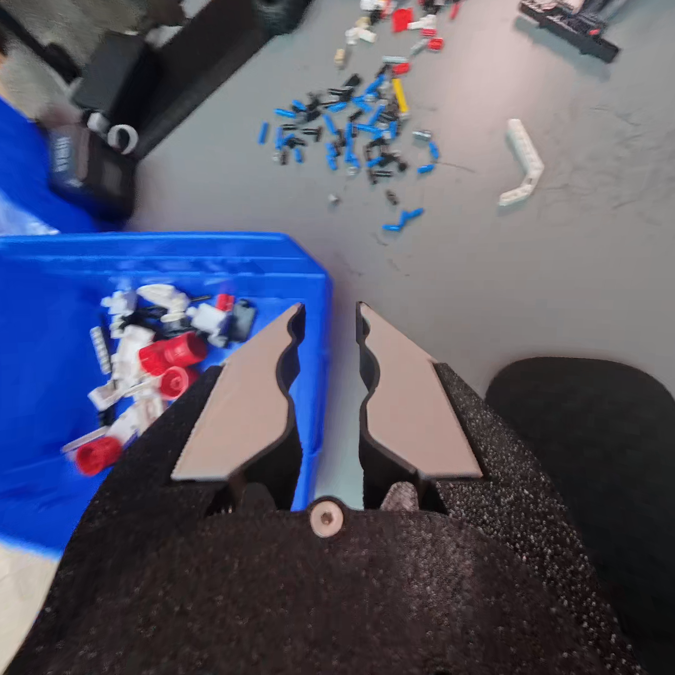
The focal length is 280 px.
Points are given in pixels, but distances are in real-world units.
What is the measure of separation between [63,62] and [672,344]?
231.2 centimetres

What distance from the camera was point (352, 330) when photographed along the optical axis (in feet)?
0.87

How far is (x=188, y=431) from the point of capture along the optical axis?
0.07 metres

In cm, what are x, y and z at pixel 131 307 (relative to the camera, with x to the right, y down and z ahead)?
(-21.7, -3.2, 29.9)

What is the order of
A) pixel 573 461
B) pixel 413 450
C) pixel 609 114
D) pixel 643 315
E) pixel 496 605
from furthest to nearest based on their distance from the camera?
pixel 609 114 → pixel 643 315 → pixel 573 461 → pixel 413 450 → pixel 496 605

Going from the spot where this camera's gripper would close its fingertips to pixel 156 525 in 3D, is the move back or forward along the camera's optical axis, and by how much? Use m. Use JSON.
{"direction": "back", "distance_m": 0.098}

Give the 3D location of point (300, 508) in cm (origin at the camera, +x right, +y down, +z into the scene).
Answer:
(-2.6, 12.1, 20.0)

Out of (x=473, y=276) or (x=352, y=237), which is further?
(x=352, y=237)

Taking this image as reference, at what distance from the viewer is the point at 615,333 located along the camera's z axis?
0.731 ft

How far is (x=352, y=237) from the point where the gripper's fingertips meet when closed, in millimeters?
151

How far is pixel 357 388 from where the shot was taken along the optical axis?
0.26 m

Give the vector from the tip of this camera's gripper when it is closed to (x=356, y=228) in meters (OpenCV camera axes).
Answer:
(0.019, -0.093, 0.125)

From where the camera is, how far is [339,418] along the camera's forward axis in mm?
256

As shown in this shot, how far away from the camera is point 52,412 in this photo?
0.29 meters

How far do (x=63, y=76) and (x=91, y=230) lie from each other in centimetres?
181.1

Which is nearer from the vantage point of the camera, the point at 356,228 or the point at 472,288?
the point at 472,288

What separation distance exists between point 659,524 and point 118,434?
1.447 feet

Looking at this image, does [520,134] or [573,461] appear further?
[520,134]

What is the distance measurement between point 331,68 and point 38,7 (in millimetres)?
2516

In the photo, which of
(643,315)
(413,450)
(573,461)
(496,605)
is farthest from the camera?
(643,315)

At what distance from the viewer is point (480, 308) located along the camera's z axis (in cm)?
24.5

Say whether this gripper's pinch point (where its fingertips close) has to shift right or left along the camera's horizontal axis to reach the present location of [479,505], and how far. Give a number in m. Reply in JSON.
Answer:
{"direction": "right", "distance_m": 0.029}

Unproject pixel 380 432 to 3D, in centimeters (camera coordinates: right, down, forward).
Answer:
(1.1, 2.4, 7.3)

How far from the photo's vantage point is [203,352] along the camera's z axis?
280mm

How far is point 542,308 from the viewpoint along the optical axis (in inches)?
9.28

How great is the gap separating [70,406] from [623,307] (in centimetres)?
52.5

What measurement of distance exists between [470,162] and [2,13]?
2.04 m
